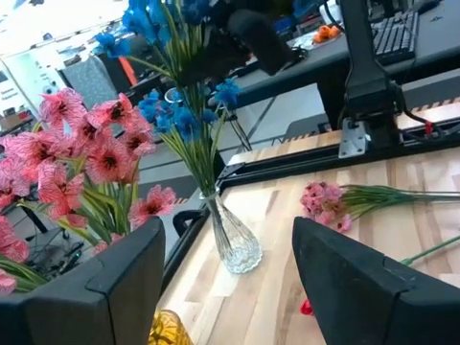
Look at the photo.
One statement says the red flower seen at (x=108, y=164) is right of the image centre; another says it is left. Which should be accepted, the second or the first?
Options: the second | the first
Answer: the second
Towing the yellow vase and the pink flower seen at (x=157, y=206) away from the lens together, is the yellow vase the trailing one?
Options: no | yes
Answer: no
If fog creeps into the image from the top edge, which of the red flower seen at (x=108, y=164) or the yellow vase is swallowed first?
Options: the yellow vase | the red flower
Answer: the red flower
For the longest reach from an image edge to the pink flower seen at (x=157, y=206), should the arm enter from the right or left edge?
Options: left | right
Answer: right
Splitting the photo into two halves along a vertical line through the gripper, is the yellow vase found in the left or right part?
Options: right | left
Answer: left
